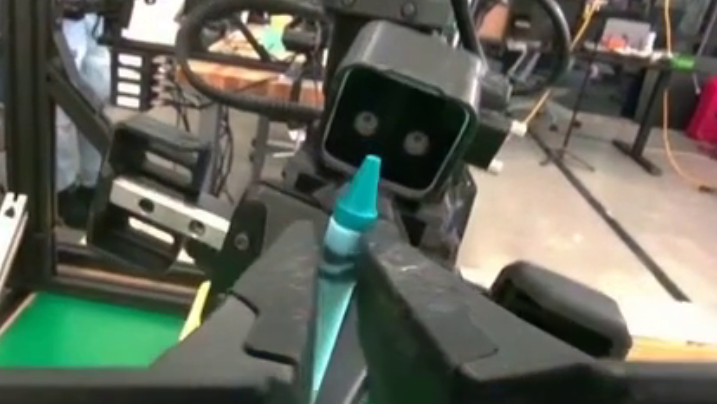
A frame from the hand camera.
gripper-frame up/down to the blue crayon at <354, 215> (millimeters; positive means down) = -10
